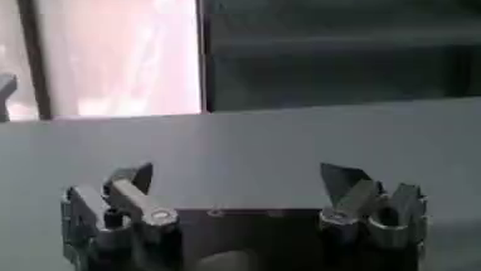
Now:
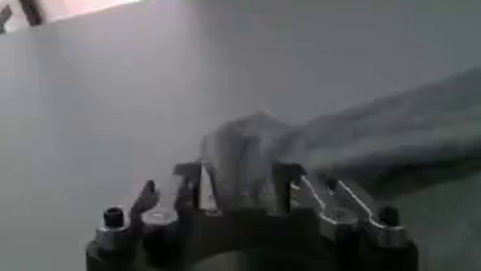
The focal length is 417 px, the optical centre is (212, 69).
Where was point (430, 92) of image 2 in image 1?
out of view
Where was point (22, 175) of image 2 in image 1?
out of view
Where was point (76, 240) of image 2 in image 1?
out of view
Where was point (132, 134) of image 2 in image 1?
out of view
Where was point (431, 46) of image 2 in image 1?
out of view
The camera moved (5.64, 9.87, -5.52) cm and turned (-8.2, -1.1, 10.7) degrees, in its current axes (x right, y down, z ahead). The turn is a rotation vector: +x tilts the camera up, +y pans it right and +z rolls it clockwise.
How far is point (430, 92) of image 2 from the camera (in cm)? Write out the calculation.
In image 1: out of view, so can't triangulate
Estimated depth: about 29.4 cm
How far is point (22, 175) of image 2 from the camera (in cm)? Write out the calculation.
In image 1: out of view, so can't triangulate
Estimated depth: about 31.7 cm
